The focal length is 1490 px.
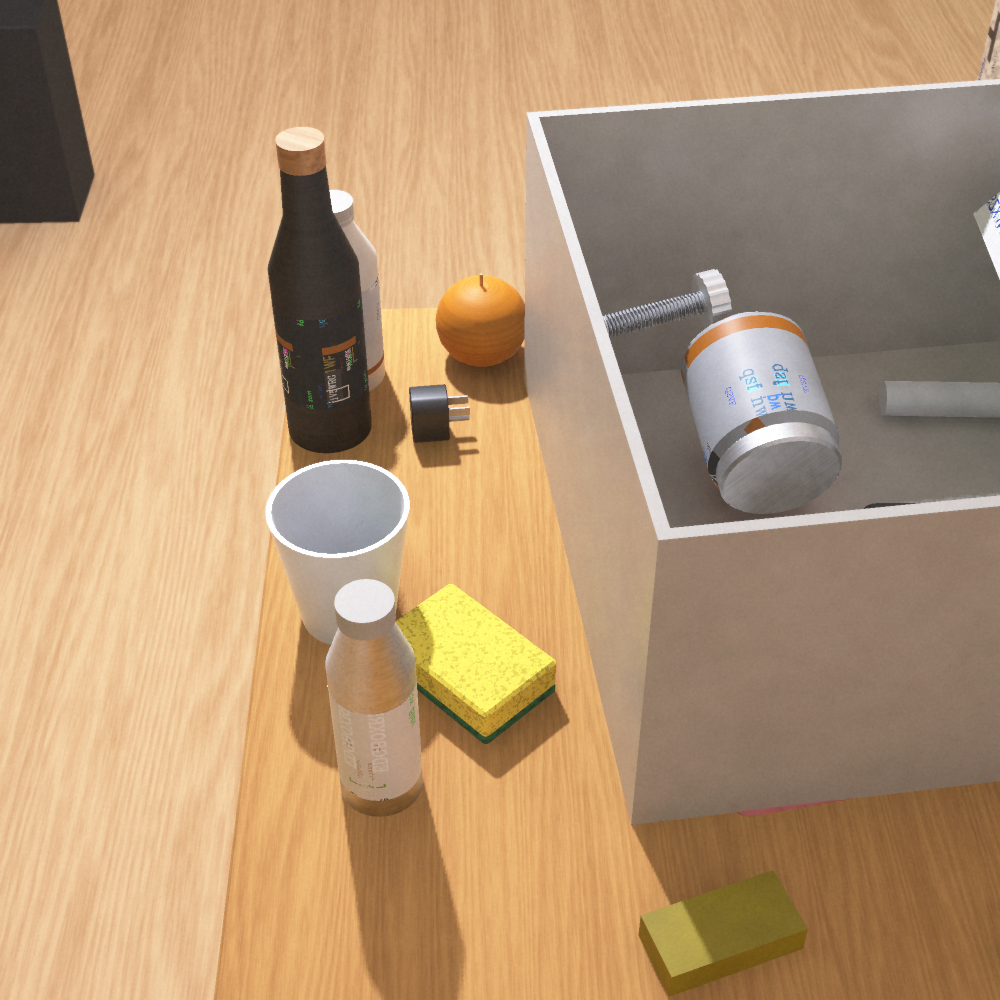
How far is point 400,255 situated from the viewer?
2.906 m

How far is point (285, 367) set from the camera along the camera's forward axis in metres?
1.017

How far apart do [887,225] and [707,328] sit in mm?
187

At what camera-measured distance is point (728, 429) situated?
92.0cm

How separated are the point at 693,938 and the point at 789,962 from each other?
54mm

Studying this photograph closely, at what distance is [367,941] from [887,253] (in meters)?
0.613

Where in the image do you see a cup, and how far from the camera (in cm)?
(337, 525), 93.6 cm

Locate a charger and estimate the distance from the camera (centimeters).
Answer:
[434, 412], 103.9 centimeters

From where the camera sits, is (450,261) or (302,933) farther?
(450,261)

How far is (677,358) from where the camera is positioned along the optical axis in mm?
1112

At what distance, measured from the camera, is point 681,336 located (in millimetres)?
1099

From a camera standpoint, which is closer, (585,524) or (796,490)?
(585,524)

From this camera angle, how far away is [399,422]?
108.0cm

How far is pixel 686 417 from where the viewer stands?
1.078 meters

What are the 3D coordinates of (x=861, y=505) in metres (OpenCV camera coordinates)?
(0.245, 0.004, 1.009)

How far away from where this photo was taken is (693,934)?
2.470ft

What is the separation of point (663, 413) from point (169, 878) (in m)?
1.101

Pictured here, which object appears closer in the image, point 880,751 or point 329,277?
point 880,751

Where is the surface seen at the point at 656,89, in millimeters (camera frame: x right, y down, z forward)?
(357, -936, 3399)
